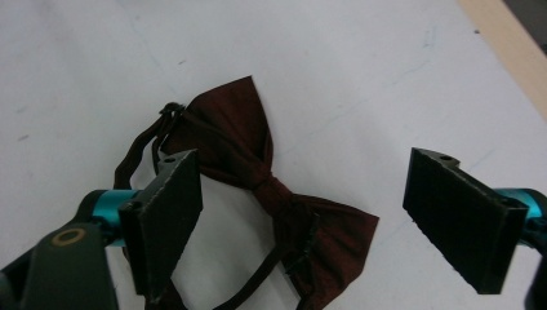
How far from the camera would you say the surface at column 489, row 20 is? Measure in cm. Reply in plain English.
The z-distance from the camera to the surface at column 489, row 20 is 22.9 cm.
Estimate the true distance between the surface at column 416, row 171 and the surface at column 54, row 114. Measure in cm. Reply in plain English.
The 3D distance between the surface at column 416, row 171 and the surface at column 54, row 114 comes to 17.4 cm.
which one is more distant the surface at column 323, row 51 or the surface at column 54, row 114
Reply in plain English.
As for the surface at column 323, row 51 and the surface at column 54, row 114, the farther away is the surface at column 323, row 51.
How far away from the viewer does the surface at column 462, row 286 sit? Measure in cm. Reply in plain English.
The surface at column 462, row 286 is at a depth of 15.9 cm.
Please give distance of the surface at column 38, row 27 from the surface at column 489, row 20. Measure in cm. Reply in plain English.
The actual distance between the surface at column 38, row 27 and the surface at column 489, row 20 is close to 32.0 cm.
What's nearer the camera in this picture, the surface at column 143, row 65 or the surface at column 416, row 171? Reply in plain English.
The nearer to the camera, of the surface at column 143, row 65 and the surface at column 416, row 171, is the surface at column 416, row 171.
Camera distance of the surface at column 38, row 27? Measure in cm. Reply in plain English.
The z-distance from the camera to the surface at column 38, row 27 is 15.5 cm.
